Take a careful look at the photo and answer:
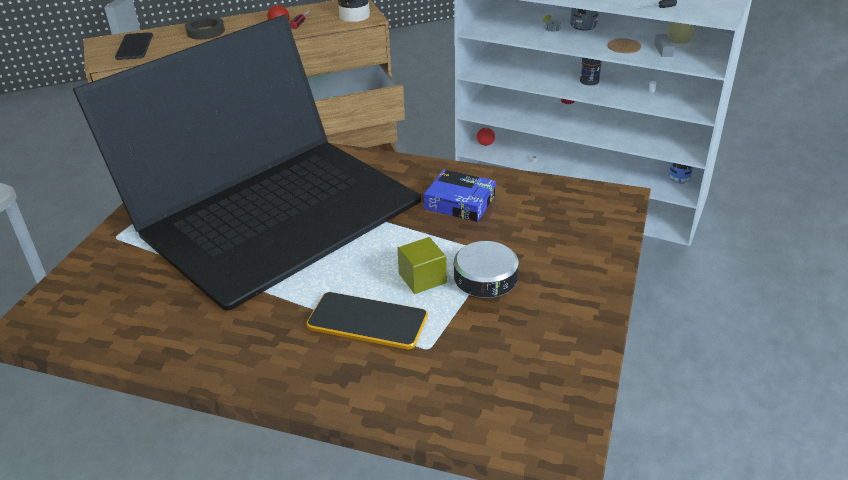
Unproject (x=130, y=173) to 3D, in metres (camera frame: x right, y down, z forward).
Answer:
(-0.420, -0.095, 1.147)

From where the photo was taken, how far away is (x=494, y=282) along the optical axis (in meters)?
1.024

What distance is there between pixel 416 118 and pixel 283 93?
1.827 m

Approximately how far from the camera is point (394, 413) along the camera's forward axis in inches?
35.30

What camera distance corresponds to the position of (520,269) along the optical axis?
42.91 inches

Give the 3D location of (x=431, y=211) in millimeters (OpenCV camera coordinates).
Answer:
(11, -43, 1204)

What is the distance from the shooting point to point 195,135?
1202 millimetres

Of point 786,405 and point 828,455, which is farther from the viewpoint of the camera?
point 786,405

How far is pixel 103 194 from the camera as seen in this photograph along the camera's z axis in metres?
2.730

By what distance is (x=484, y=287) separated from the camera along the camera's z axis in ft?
3.375

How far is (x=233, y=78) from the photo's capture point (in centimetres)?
123.0

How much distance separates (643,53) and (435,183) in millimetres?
1242

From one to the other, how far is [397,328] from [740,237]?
176.4cm

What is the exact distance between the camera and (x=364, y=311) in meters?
1.019

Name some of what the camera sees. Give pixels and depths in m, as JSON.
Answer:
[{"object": "phone", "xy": [368, 320], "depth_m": 1.006}, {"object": "box", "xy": [459, 195], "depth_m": 1.184}]

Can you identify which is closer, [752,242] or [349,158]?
[349,158]

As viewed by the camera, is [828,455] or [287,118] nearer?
[287,118]

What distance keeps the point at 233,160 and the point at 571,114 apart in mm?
1498
